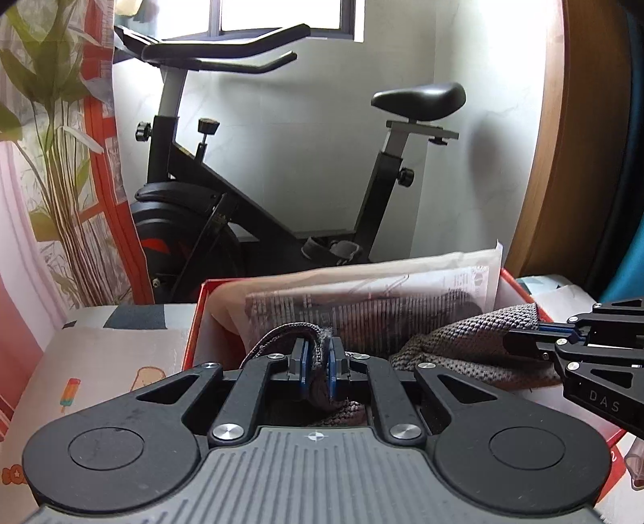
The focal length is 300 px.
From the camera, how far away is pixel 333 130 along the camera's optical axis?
3.016 ft

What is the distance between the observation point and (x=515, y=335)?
16.8 centimetres

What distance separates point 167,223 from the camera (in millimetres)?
710

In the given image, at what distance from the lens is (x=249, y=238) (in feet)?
2.675

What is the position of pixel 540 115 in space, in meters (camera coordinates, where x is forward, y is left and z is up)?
(0.421, -0.453, 0.317)

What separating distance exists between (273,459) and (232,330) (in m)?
0.181

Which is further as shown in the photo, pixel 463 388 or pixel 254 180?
pixel 254 180

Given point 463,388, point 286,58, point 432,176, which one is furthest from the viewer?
point 432,176

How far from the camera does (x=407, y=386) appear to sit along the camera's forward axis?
86mm

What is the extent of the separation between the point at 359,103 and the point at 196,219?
25.05 inches

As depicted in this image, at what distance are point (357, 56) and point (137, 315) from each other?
952 mm

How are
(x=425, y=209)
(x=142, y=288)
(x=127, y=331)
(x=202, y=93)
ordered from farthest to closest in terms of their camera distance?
(x=425, y=209), (x=202, y=93), (x=142, y=288), (x=127, y=331)

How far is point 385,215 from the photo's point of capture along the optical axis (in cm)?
111.2

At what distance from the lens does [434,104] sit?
578 mm

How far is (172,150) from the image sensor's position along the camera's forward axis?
636 millimetres

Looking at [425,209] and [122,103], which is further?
[425,209]

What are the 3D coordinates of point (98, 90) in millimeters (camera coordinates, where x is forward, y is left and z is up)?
(377, 417, 344)

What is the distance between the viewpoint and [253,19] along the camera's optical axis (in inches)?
31.03

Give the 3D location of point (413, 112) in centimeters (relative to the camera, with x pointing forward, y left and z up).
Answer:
(62.1, -23.0, 38.1)

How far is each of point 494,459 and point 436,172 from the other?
1.042 meters

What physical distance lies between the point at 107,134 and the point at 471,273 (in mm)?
653

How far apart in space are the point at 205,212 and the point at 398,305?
615 millimetres

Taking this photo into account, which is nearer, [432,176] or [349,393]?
[349,393]
